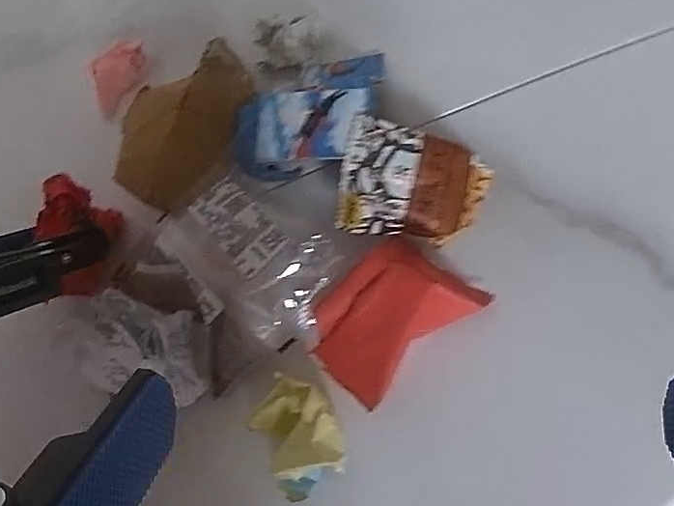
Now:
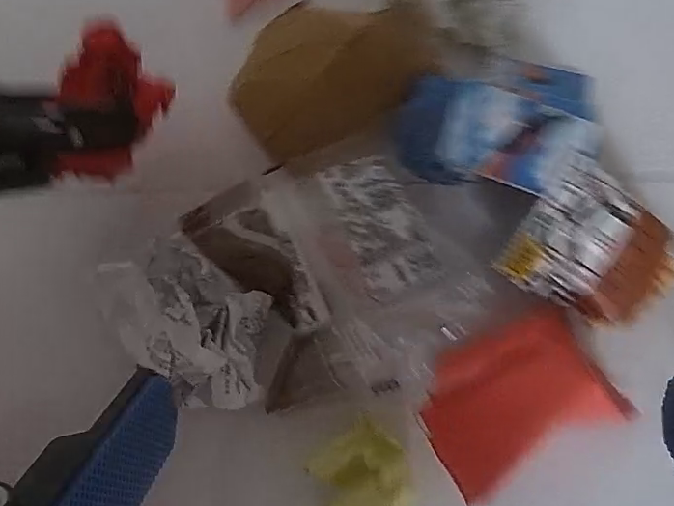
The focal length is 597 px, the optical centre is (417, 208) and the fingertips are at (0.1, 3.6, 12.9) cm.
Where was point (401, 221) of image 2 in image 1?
[251, 216]
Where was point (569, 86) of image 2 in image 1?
[370, 66]
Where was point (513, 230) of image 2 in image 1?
[338, 192]
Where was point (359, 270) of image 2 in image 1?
[232, 264]
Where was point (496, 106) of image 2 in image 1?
[291, 106]
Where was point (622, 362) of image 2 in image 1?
[470, 263]
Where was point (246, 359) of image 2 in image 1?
[185, 363]
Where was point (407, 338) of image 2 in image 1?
[292, 301]
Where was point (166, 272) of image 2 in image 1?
[107, 318]
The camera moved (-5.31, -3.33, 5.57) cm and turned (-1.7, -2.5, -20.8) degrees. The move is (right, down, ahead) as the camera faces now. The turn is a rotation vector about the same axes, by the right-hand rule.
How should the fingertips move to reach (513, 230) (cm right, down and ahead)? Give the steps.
Match in image 1: (338, 192)
Lens distortion: small
Corrected for the turn = (338, 192) rotated by (1.7, 2.5, 20.8) degrees = (378, 152)
Shift in x = 378 - 513 = -135 px
Pixels from centre = 378 - 417 = -39 px
Depth = (focal length * move right - pixels from centre * move ahead) / shift = (597 * (-5.31) - (-39) * 5.57) / (-135) = (-3170.07 - (-217.23)) / (-135) = -2952.84 / (-135) = 21.9 cm
Right of the camera = (x - centre x) * depth / focal length = (513 - 417) * 21.9 / 597 = 3.5 cm
Down from the camera = (y - centre y) * depth / focal length = (230 - 208) * 21.9 / 597 = 0.8 cm
From the fingertips = (right, down, depth) - fingertips = (3.5, 0.8, 21.9) - (0.1, 3.6, 12.9) = (3.4, -2.8, 9.0) cm
Between the fingers? no
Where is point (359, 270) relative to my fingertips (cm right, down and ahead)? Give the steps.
Match in image 1: (232, 264)
Lens distortion: too large to triangulate
Depth by eye: about 20.1 cm
Right of the camera = (x - centre x) * depth / focal length = (359 - 417) * 20.1 / 597 = -2.0 cm
Down from the camera = (y - centre y) * depth / focal length = (270 - 208) * 20.1 / 597 = 2.1 cm
From the fingertips = (right, down, depth) - fingertips = (-2.0, 2.1, 20.1) - (0.1, 3.6, 12.9) = (-2.1, -1.5, 7.2) cm
Between the fingers? no
